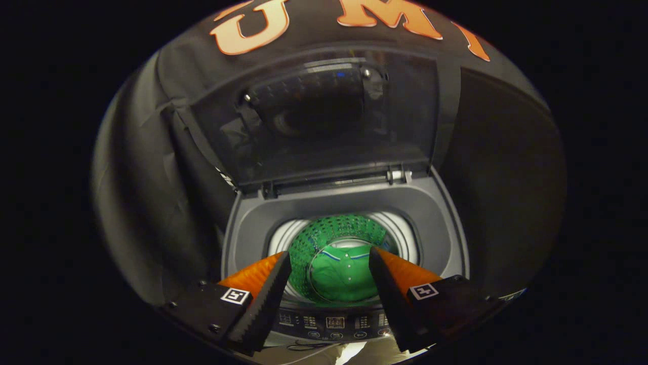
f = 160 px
**Question:** In three-dimensional space, how far apart are the spot at <259, 292> and the spot at <250, 274>? Reply in plain English.
**Answer:** The distance from the spot at <259, 292> to the spot at <250, 274> is 26 mm.

**Question:** what is distance of the spot at <397, 290> to the camera
Reply in plain English.
**Answer:** In camera coordinates, the spot at <397, 290> has a depth of 73 mm.

**Question:** Distance of the spot at <250, 274> from the lens? Reply in plain English.
**Answer:** The distance from the camera to the spot at <250, 274> is 93 mm.

**Question:** Can you tell how far the spot at <389, 279> is from the camera? Reply in plain English.
**Answer:** By my estimate, the spot at <389, 279> is 89 mm from the camera.

